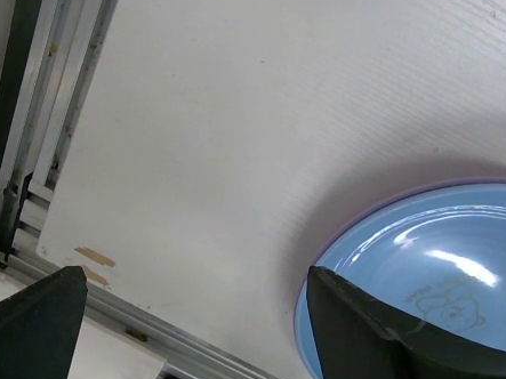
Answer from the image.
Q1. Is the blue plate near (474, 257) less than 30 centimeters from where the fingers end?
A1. Yes.

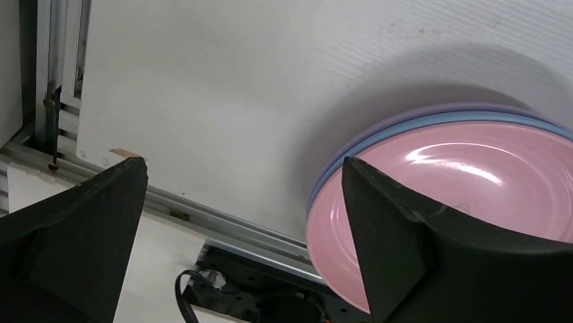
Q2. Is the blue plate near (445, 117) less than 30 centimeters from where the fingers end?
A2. Yes.

